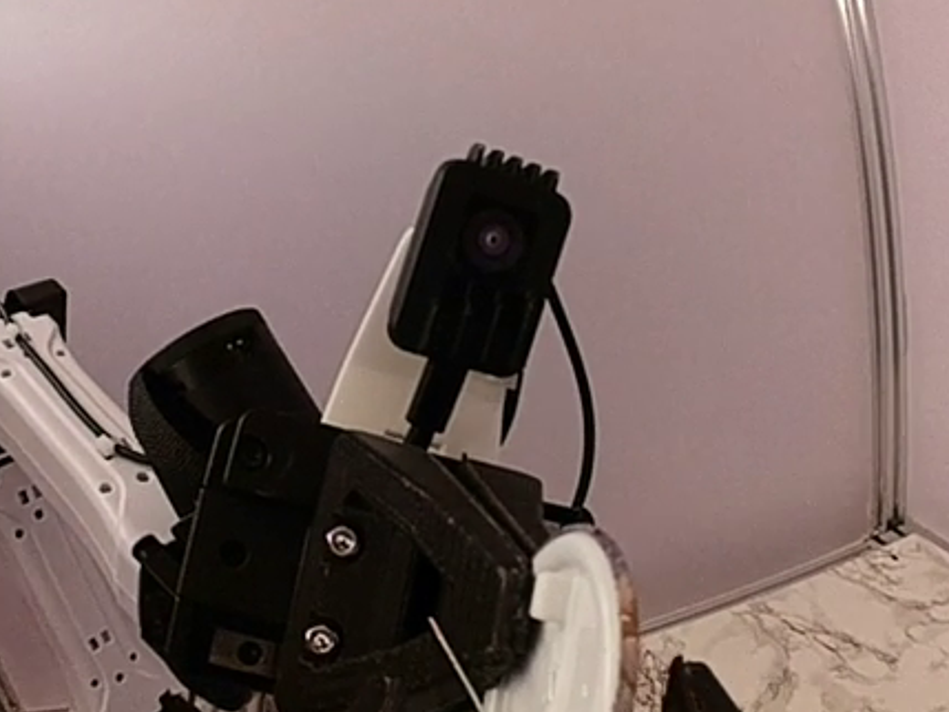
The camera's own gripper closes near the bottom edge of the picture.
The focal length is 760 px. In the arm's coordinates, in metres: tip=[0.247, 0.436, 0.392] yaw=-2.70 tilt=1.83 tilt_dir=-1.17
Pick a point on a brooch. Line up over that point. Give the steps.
Brooch: pixel (569, 682)
Going straight down, the gripper lands at: (525, 710)
Gap right in the image ≈ 0.007 m
Gap up in the image ≈ -0.008 m, after correcting for the viewing angle (in raw pixels, the point is above the landing spot)
Image right, in the arm's axes = (cos(yaw), sin(yaw)) = (cos(-2.70), sin(-2.70)) = (-0.904, -0.427)
Image up, in the arm's axes = (-sin(yaw), cos(yaw)) = (0.427, -0.904)
Move = gap right * image right + gap up * image up = 0.007 * (-0.904, -0.427) + (-0.008) * (0.427, -0.904) = (-0.010, 0.004) m
Target = tip + move = (0.247, 0.436) + (-0.010, 0.004) = (0.237, 0.440) m
Distance to move = sqrt((-0.010)^2 + 0.004^2) = 0.011 m
Lined up already (within 0.02 m)? 0.011 < 0.02, so yes
